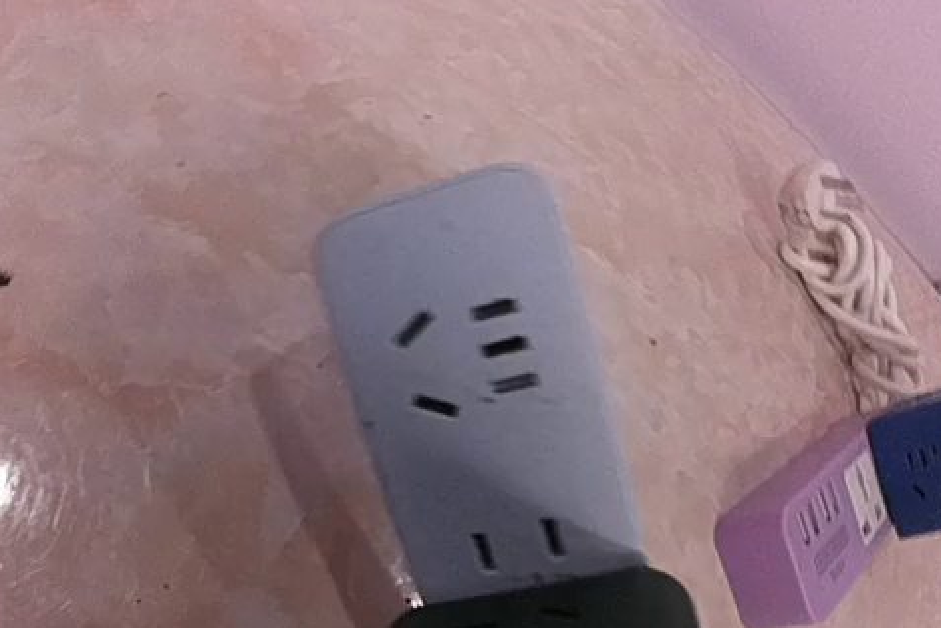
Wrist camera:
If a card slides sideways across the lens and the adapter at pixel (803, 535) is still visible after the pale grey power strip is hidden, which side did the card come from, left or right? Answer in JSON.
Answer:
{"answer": "left"}
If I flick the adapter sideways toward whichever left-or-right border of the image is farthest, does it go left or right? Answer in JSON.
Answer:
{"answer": "left"}
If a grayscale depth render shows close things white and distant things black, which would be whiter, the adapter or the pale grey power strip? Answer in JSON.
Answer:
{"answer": "the pale grey power strip"}
